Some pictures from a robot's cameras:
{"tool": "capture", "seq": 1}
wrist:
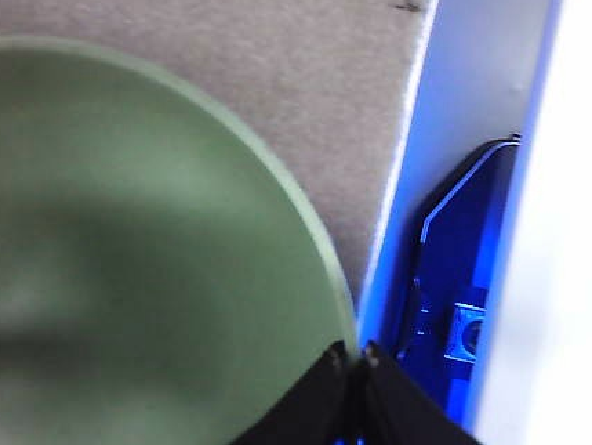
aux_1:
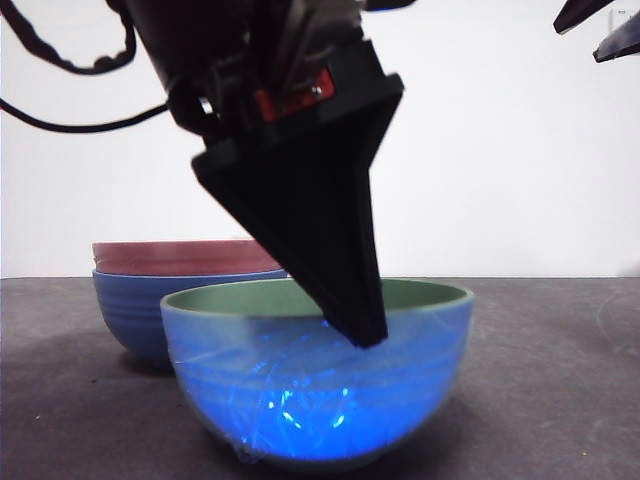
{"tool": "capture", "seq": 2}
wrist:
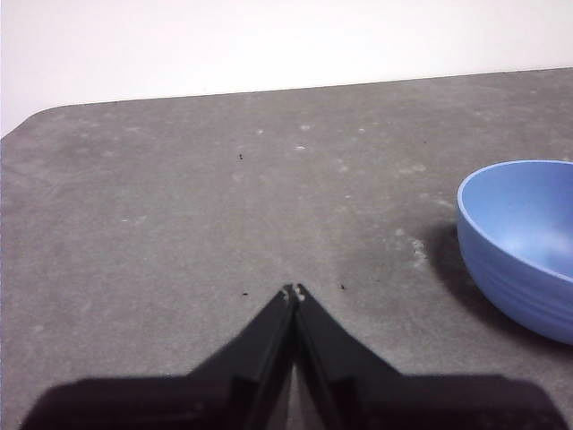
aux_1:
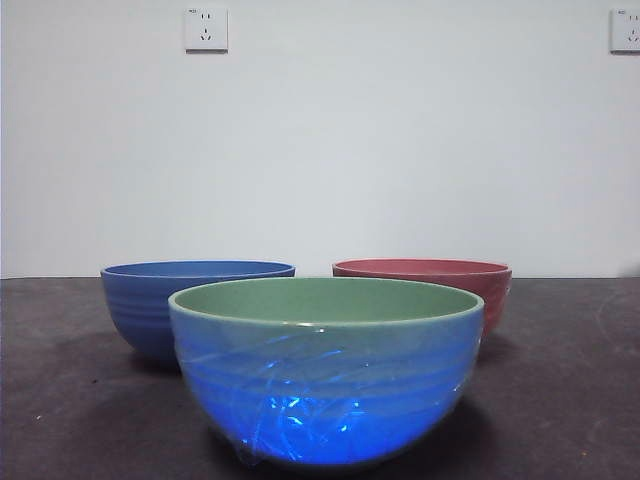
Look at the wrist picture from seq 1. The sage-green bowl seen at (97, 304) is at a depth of 18.3 cm.
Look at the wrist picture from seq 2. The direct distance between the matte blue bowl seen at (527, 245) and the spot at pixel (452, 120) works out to 32.5 cm.
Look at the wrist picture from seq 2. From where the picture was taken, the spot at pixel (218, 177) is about 47.4 cm away.
